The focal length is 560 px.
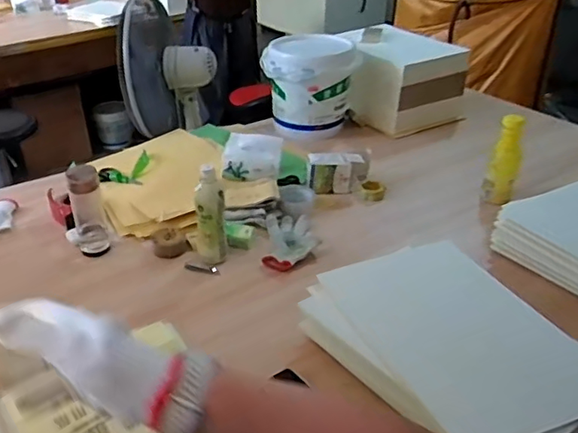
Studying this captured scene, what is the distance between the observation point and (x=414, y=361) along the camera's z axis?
40.25 inches

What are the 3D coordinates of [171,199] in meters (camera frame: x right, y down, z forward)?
(-0.283, -0.041, 1.323)

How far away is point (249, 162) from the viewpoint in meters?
1.34

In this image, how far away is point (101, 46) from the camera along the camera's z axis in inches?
97.40

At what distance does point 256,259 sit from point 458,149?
2.760 feet

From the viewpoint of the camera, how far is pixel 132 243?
3.835 feet

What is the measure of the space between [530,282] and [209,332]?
2.147 feet

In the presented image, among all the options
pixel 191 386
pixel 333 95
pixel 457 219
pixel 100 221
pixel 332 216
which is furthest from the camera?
pixel 333 95

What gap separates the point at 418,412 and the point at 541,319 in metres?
0.26

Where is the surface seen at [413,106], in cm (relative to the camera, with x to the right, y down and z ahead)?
(41.1, -37.3, 196.6)

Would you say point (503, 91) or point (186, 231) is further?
point (503, 91)

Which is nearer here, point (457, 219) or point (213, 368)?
point (213, 368)

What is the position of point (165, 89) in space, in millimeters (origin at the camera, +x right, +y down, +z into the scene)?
(-367, -380, 1628)

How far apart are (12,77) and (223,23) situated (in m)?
1.01

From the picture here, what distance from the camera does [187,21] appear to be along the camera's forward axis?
8.418 feet

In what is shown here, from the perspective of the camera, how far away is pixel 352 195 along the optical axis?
1411 mm

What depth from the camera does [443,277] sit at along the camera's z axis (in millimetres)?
979

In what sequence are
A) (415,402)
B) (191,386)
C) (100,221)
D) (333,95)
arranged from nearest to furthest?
(191,386) < (415,402) < (100,221) < (333,95)

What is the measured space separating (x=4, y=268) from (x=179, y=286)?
38.7 cm

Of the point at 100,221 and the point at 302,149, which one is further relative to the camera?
the point at 302,149

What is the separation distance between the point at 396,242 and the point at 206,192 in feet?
1.77

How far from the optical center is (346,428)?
1.323ft

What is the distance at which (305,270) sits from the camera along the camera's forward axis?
1165 mm
